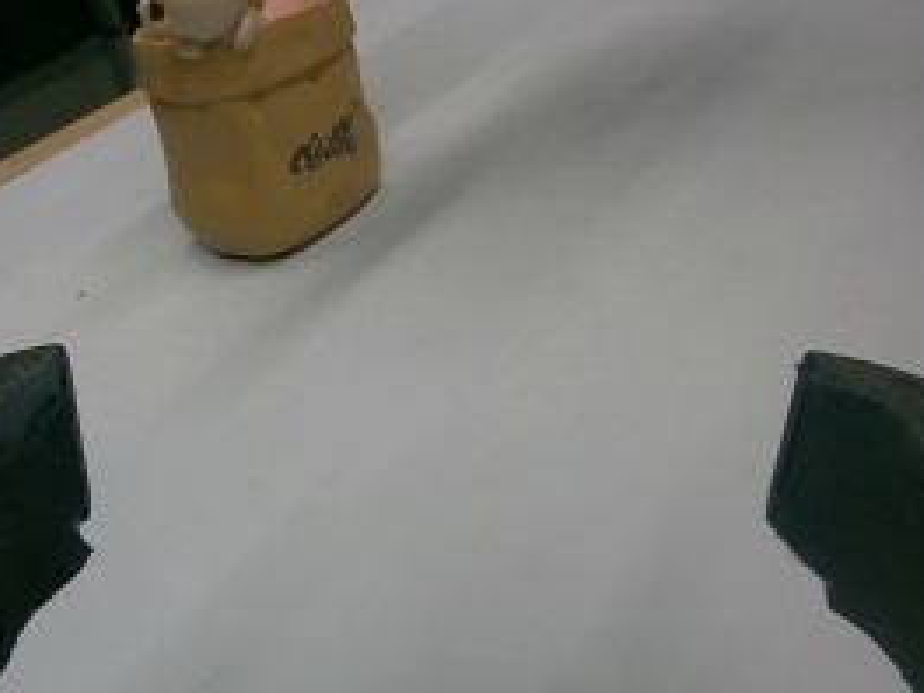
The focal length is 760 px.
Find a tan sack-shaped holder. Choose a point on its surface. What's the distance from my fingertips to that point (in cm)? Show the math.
Where the fingertips would meet: at (442, 426), depth: about 11.2 cm
Tan sack-shaped holder: at (267, 141), depth: about 25.7 cm
Forward = object depth - fingertip depth = 25.7 - 11.2 = 14.5 cm
Right of the fingertips: about -4.6 cm
Down from the fingertips: about -9.4 cm
Distance = sqrt(forward^2 + right^2 + down^2) = sqrt(14.5^2 + (-4.6)^2 + (-9.4)^2) = 17.9 cm
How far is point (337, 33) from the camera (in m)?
0.261
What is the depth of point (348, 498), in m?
0.193
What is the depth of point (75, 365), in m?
0.262
